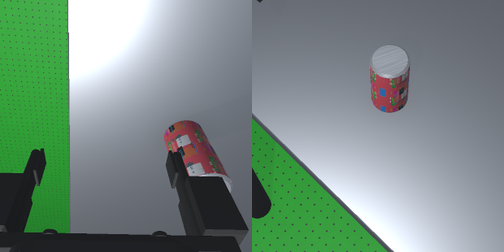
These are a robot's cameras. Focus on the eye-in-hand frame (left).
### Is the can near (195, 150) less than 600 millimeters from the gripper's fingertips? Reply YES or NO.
YES

